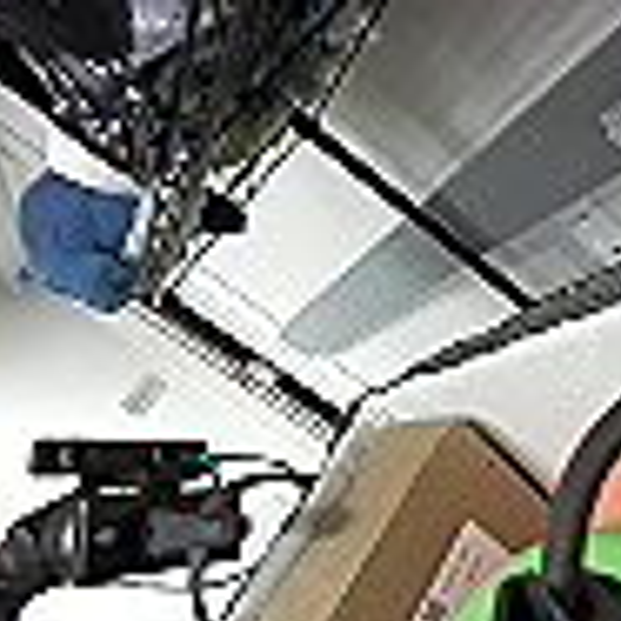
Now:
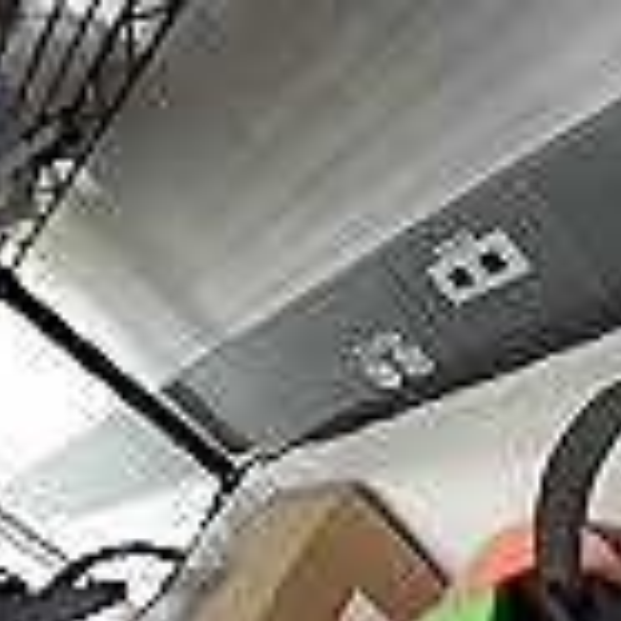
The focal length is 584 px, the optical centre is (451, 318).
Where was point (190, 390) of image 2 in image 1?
[446, 202]
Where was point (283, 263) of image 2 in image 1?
[530, 65]
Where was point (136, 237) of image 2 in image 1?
[405, 73]
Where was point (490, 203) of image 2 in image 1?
out of view
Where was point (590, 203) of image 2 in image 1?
out of view
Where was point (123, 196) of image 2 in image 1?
[397, 38]
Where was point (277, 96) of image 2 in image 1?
out of view
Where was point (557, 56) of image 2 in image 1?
out of view
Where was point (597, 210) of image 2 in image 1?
out of view
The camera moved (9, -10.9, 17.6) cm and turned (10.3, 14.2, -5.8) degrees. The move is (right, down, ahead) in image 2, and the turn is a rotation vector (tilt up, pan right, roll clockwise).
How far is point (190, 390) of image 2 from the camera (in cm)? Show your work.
In image 1: (446, 202)
Lens distortion: small
Without the rotation = (446, 202) rotated by (-10.3, -14.2, 5.8) degrees = (306, 300)
Parallax in x = 306 - 190 = 116 px
Pixels from centre = 306 - 451 = -145 px
Depth = (focal length * move right - pixels from centre * move ahead) / parallax = (584 * 9 - (-145) * 17.6) / 116 = (5256 - (-2552)) / 116 = 7808 / 116 = 67.3 cm
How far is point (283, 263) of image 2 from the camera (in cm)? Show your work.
In image 1: (530, 65)
Lens distortion: small
Without the rotation = (530, 65) rotated by (-10.3, -14.2, 5.8) degrees = (403, 185)
Parallax in x = 403 - 283 = 120 px
Pixels from centre = 403 - 451 = -48 px
Depth = (focal length * move right - pixels from centre * move ahead) / parallax = (584 * 9 - (-48) * 17.6) / 120 = (5256 - (-844.8)) / 120 = 6100.8 / 120 = 50.8 cm
